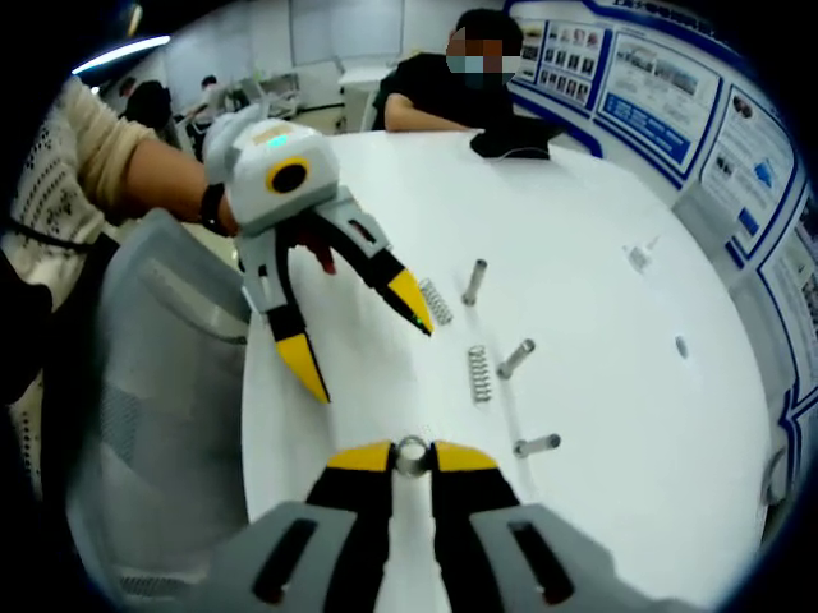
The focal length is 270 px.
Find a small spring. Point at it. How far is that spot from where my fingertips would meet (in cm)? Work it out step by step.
Where the fingertips would meet: at (421, 438), depth ≈ 12.5 cm
Small spring: at (439, 307), depth ≈ 26.8 cm
Forward = object depth − fingertip depth = 26.8 − 12.5 = 14.3 cm
Right of the fingertips ≈ 2.1 cm
Down from the fingertips ≈ -7.0 cm
Total distance = √(forward² + right² + down²) = √(14.3² + 2.1² + (-7.0)²) = 16.1 cm
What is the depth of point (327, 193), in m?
0.17
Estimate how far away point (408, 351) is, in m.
0.25
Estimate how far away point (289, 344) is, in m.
0.15
